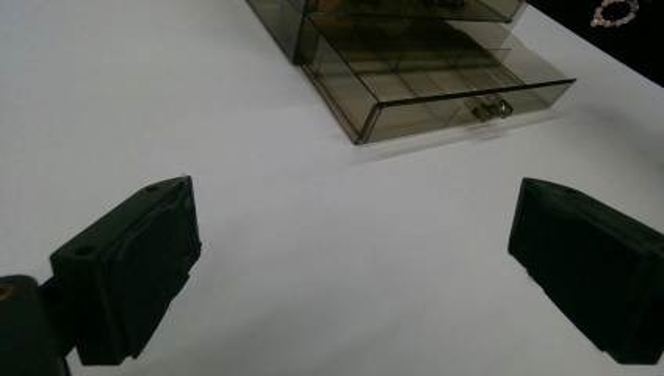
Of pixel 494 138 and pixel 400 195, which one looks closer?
pixel 400 195

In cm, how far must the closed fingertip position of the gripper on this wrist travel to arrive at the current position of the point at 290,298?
5.3

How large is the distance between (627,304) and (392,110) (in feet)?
0.487

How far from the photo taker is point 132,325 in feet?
0.208

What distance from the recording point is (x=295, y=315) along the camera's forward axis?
129 millimetres

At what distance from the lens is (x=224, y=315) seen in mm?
122

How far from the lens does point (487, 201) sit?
20.5cm

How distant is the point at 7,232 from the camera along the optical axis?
119mm

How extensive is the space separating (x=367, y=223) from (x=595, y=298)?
10.6cm

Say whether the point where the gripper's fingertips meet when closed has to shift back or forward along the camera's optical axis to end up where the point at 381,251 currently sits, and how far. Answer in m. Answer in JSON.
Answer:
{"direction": "forward", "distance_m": 0.048}

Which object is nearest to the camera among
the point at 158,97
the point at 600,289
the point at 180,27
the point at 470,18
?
the point at 600,289

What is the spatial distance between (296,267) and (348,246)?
0.088ft

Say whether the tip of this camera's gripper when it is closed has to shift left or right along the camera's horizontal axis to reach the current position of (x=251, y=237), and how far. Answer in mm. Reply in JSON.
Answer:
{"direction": "left", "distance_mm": 44}

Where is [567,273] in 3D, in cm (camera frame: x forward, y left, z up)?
(7.5, -5.3, -1.9)

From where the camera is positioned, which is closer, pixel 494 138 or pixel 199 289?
pixel 199 289

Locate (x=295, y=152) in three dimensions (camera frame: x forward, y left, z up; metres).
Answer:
(0.185, 0.020, 0.019)

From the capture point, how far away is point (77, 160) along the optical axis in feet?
0.476

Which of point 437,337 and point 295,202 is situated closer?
point 437,337

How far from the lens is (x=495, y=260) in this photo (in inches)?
6.89

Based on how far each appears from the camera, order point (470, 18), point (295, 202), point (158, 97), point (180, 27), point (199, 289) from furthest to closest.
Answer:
point (470, 18), point (180, 27), point (158, 97), point (295, 202), point (199, 289)

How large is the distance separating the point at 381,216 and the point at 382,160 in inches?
1.67

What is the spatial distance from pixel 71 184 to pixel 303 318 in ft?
0.356

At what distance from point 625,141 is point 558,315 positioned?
251 millimetres

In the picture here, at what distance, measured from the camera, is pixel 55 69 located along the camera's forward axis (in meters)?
0.176

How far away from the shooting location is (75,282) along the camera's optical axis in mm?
56

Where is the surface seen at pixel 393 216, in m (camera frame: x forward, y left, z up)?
(0.176, -0.032, -0.015)

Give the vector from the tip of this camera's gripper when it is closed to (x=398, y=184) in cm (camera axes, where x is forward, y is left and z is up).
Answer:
(8.1, -2.8, 0.4)
